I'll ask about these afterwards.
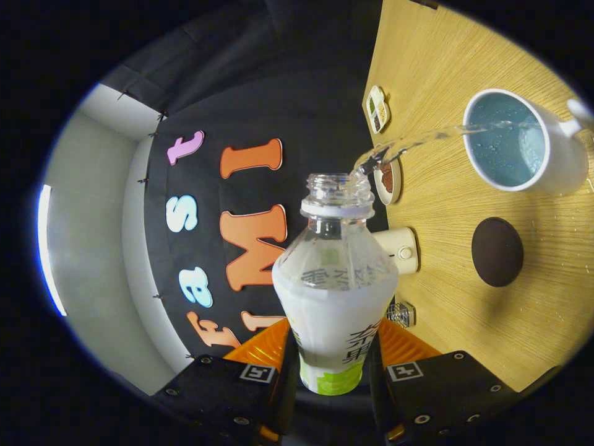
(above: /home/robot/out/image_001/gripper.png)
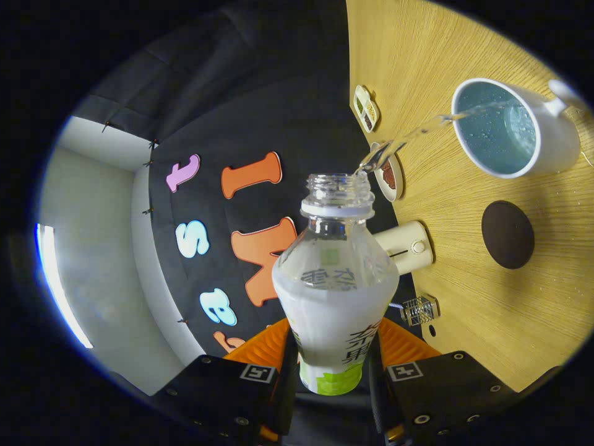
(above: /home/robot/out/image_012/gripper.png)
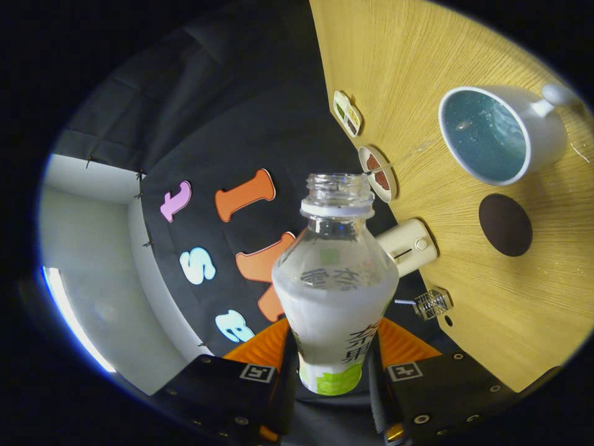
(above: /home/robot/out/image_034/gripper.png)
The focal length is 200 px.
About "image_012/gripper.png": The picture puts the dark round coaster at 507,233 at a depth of 15.9 centimetres.
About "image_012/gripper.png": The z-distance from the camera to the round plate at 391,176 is 50.7 centimetres.
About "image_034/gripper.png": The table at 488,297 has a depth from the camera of 23.2 centimetres.
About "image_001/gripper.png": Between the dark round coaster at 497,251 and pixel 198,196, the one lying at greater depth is pixel 198,196.
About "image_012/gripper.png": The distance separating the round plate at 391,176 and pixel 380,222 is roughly 22.7 centimetres.
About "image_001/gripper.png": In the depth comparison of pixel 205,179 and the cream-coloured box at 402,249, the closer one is the cream-coloured box at 402,249.
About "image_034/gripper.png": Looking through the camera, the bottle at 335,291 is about 7.3 centimetres away.
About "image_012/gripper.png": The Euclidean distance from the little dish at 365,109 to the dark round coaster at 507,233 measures 53.7 centimetres.
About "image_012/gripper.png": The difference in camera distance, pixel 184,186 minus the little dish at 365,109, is 49.5 centimetres.
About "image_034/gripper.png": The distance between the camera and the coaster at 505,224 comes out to 16.6 centimetres.
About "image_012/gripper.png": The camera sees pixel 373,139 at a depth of 58.7 centimetres.
